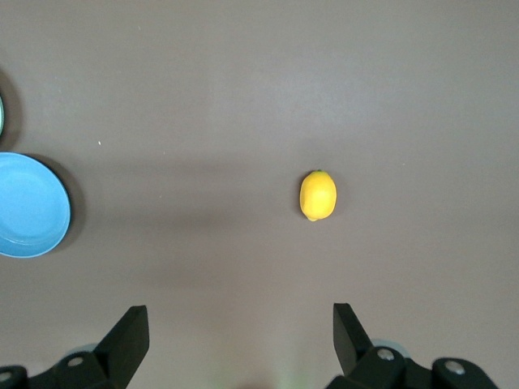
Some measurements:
How far forward along the gripper's pointing direction does the lemon at (318, 196) sit relative to the gripper's fingertips?

0.374 m

distance left right from fingers to the lemon at (318, 196)?

0.111 m right

What's the image-vertical offset of the lemon at (318, 196) from the gripper's line in the wrist camera?

0.015 m up

